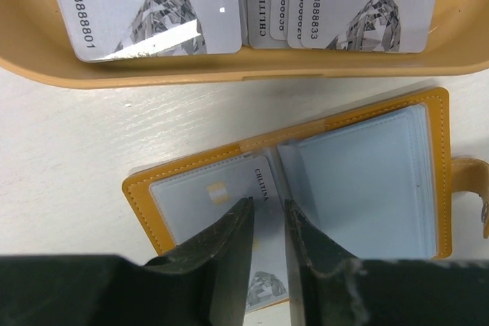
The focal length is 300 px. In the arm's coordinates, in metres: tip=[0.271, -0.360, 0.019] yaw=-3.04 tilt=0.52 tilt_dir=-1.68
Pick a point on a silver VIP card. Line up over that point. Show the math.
Silver VIP card: pixel (119, 29)
Spot straight below the gripper: (269, 203)
Offset right in the picture ≈ -0.048 m
Offset up in the picture ≈ 0.077 m
Picture right, in the arm's axes = (cos(yaw), sin(yaw)) = (cos(-3.04), sin(-3.04)) = (-0.995, -0.101)
Picture up, in the arm's axes = (-sin(yaw), cos(yaw)) = (0.101, -0.995)
Move = offset right · picture right + offset up · picture up = -0.048 · (-0.995, -0.101) + 0.077 · (0.101, -0.995) = (0.056, -0.072) m
New position = tip + move = (0.271, -0.360) + (0.056, -0.072) = (0.327, -0.432) m
Length of the move = √(0.056² + (-0.072)²) = 0.091 m
Lined up before the move (within 0.02 m)? 0.091 ≥ 0.02, so no
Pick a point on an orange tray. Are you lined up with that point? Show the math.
Orange tray: pixel (482, 29)
Spot straight below the gripper: (269, 203)
Offset right in the picture ≈ 0.082 m
Offset up in the picture ≈ 0.078 m
Picture right, in the arm's axes = (cos(yaw), sin(yaw)) = (cos(-3.04), sin(-3.04)) = (-0.995, -0.101)
Picture up, in the arm's axes = (-sin(yaw), cos(yaw)) = (0.101, -0.995)
Move = offset right · picture right + offset up · picture up = 0.082 · (-0.995, -0.101) + 0.078 · (0.101, -0.995) = (-0.074, -0.086) m
New position = tip + move = (0.271, -0.360) + (-0.074, -0.086) = (0.197, -0.446) m
Length of the move = √((-0.074)² + (-0.086)²) = 0.113 m
Lined up (within 0.02 m)? 0.113 ≥ 0.02, so no
